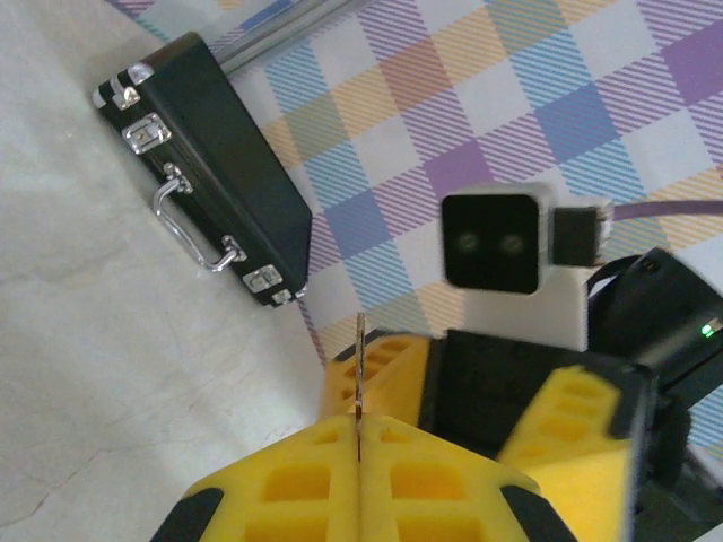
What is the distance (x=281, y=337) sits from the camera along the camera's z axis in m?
0.58

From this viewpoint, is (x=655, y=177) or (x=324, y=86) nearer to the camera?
(x=655, y=177)

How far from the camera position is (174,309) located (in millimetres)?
402

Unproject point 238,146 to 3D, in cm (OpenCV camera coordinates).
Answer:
(-13.7, -14.9, 52.3)

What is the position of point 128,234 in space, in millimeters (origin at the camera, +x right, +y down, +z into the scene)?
(-198, -33, 386)

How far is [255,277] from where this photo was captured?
516 mm

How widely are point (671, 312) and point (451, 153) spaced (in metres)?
0.51

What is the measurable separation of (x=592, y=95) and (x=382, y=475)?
2.328 ft

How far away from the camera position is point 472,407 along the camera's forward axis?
0.18m

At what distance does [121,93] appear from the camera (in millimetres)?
394

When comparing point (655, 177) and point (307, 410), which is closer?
point (307, 410)

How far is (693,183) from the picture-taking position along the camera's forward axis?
597 millimetres

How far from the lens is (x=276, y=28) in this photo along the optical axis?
0.70m

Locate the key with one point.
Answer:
[359,360]

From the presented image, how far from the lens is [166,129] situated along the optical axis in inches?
16.23

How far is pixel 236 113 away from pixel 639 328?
0.50 metres

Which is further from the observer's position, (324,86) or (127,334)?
(324,86)

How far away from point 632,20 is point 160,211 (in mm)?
667
